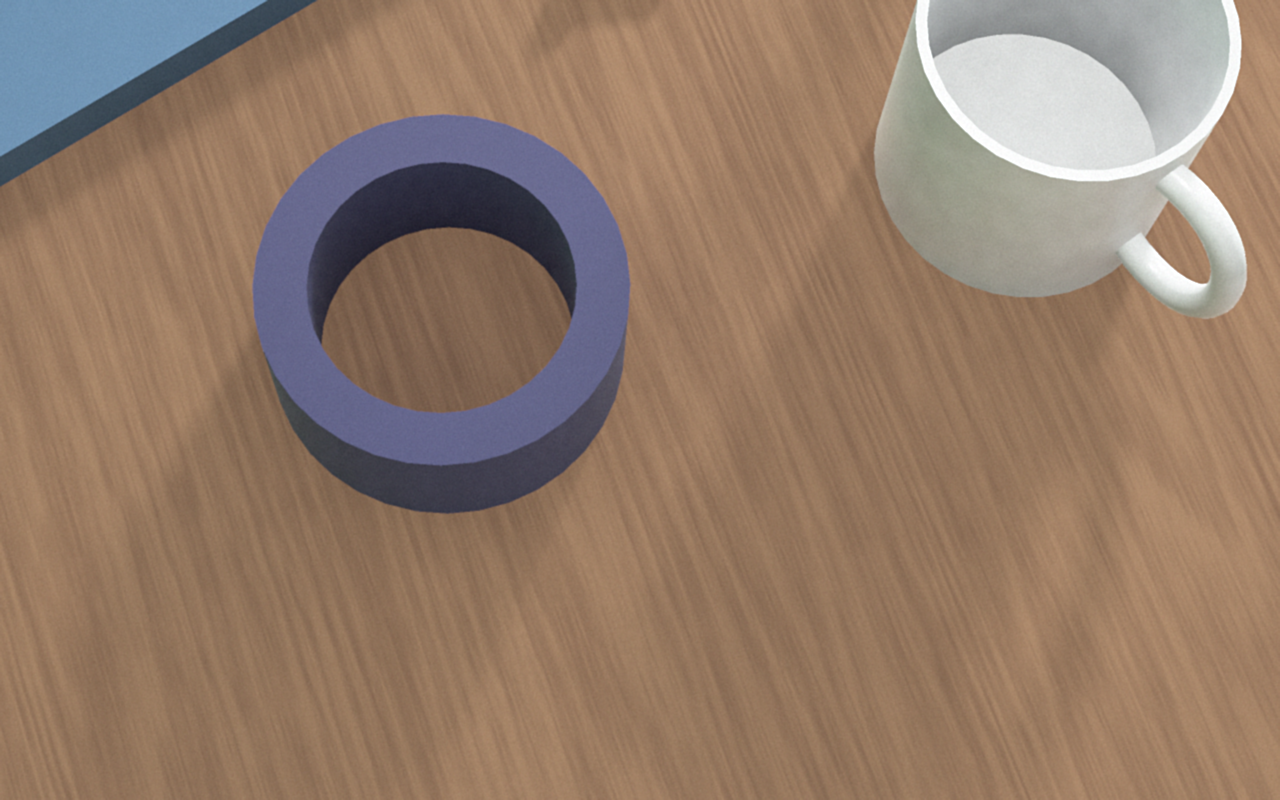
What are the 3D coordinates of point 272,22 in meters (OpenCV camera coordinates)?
(-0.115, -0.118, 0.738)

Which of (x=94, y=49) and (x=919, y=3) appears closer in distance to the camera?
(x=919, y=3)

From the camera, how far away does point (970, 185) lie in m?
0.664

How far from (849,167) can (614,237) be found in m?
0.099

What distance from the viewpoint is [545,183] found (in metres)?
0.674

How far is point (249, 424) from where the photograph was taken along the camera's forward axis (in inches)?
27.46

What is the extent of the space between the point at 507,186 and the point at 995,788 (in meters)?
0.222

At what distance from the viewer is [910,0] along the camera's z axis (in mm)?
752

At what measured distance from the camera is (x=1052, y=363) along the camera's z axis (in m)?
0.714

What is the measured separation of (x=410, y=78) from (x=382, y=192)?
0.219 feet

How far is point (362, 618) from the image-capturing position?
0.680 meters

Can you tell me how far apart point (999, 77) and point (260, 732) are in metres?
0.304

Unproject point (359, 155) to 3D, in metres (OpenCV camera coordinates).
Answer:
(-0.080, -0.070, 0.675)

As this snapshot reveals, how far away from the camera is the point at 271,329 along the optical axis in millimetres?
656

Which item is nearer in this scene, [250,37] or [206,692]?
[206,692]

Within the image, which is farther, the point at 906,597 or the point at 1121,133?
the point at 1121,133

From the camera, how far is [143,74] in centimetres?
71.5

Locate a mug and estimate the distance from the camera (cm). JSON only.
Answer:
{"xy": [1066, 116], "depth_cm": 73.6}
